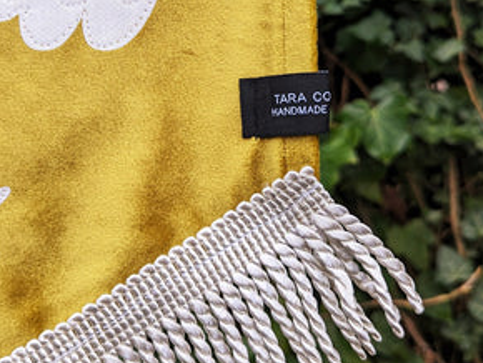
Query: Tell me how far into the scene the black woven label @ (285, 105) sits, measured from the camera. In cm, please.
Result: Roughly 39.7 centimeters
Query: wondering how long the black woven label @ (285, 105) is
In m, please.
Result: Roughly 0.036 meters
